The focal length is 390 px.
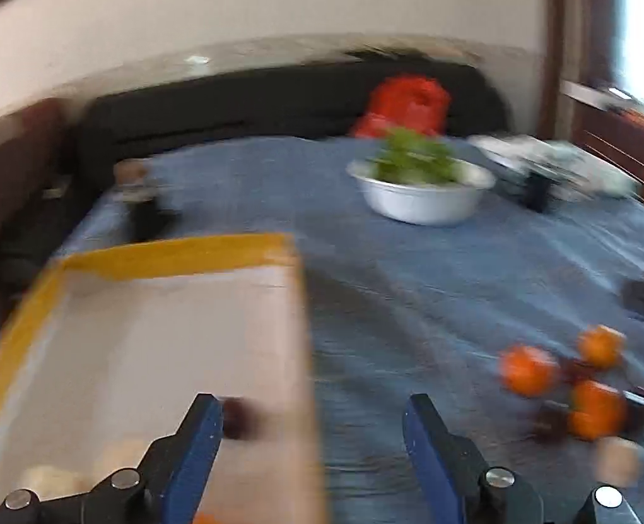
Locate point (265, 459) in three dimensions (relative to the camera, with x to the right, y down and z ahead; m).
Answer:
(-0.032, 0.112, 0.198)

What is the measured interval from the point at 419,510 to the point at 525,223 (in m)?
0.369

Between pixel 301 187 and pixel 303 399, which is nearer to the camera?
pixel 303 399

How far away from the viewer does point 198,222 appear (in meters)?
0.446

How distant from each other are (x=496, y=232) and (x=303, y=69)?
1.277 m

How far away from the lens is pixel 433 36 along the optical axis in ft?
4.984

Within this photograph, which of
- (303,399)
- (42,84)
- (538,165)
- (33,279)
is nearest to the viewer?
(303,399)

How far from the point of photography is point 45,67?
53.30 inches

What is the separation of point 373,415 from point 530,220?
0.343 meters

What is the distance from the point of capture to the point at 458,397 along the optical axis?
232 mm

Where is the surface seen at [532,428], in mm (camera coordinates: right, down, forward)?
(131, 99, 197)

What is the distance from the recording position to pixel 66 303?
1.016ft

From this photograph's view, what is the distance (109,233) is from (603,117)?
1502 millimetres

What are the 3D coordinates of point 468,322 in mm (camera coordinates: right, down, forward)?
(117, 46, 289)

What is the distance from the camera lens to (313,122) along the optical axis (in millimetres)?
1457

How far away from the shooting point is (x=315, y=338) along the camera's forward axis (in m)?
0.284

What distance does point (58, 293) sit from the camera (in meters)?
0.303

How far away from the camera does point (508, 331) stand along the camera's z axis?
0.279 meters

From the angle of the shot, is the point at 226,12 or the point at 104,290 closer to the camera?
the point at 104,290

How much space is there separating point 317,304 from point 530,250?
24.4cm

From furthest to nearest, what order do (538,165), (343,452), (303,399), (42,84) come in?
1. (42,84)
2. (538,165)
3. (303,399)
4. (343,452)

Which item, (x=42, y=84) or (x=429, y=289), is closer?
(x=429, y=289)

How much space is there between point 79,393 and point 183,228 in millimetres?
243
